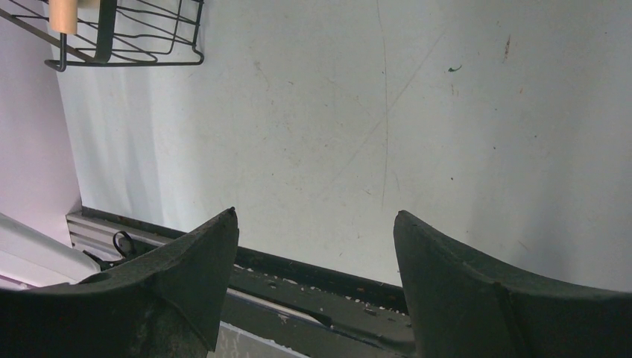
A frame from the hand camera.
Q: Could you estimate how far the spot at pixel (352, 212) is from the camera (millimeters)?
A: It's about 401 mm away.
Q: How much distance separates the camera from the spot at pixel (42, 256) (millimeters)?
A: Depth: 393 mm.
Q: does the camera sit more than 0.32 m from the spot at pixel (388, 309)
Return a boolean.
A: true
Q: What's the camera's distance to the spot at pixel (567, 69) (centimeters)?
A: 27.3 cm from the camera.
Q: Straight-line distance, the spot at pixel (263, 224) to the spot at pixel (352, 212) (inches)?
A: Approximately 5.7 in.
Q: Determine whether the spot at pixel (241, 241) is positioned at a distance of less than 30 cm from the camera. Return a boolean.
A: false
